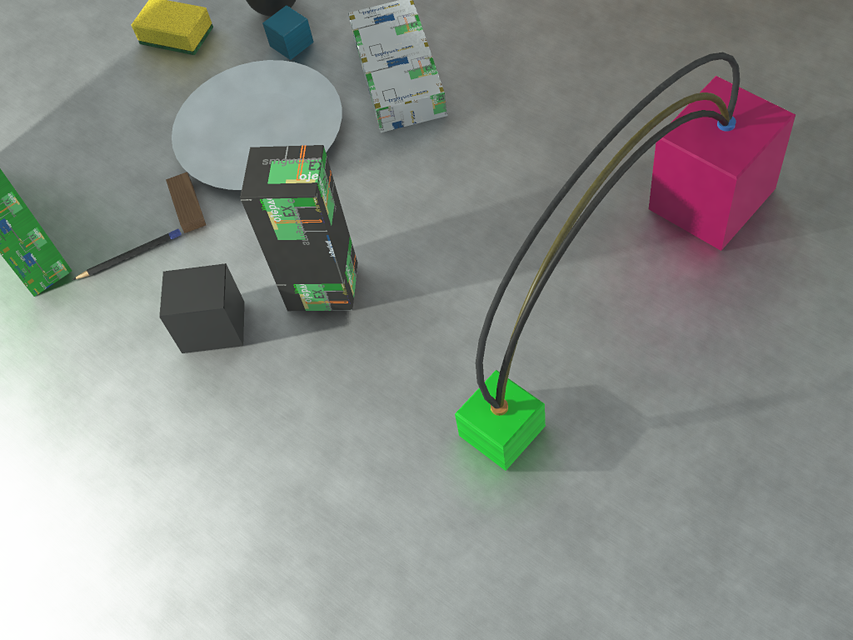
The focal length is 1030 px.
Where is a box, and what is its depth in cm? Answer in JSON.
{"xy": [301, 227], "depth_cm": 100.6}
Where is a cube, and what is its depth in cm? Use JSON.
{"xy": [288, 32], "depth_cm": 132.0}
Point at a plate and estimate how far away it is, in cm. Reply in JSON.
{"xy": [252, 117], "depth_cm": 129.8}
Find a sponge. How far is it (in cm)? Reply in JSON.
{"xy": [172, 26], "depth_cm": 136.0}
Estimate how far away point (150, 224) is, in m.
1.229
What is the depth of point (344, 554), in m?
0.984
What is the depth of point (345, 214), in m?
1.204
